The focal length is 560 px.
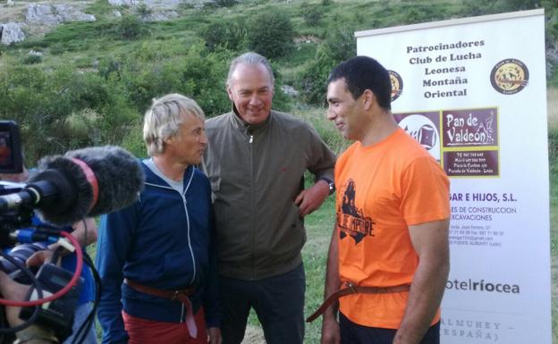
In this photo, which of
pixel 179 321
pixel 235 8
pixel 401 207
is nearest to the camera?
pixel 401 207

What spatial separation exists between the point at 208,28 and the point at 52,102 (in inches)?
1169

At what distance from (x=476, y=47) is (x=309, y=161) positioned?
1.36 metres

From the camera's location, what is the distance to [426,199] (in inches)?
86.7

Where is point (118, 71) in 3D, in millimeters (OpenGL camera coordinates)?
(-7078, 4456, -24609)

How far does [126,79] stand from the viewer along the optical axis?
20.6 metres

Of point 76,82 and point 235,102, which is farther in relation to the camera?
point 76,82

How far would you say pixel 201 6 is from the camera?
245 feet

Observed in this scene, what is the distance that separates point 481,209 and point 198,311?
1.99 m

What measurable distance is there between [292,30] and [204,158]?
4332 centimetres

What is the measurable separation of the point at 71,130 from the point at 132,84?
16.0 ft

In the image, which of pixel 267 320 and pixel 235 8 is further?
pixel 235 8

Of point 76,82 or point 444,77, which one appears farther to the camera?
point 76,82

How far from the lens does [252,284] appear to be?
3.11 metres

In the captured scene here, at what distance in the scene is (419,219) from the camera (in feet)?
7.25

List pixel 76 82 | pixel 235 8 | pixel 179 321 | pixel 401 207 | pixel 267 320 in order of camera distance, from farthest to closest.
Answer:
pixel 235 8
pixel 76 82
pixel 267 320
pixel 179 321
pixel 401 207

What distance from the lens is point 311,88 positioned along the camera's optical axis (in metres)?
29.5

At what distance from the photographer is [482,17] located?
3.57 m

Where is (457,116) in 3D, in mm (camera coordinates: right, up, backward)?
(1182, 367, -3697)

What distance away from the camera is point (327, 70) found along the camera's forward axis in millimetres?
30828

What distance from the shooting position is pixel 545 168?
136 inches

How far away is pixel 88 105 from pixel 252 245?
14976 mm

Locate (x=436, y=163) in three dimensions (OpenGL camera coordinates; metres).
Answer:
(0.65, 0.03, -2.29)
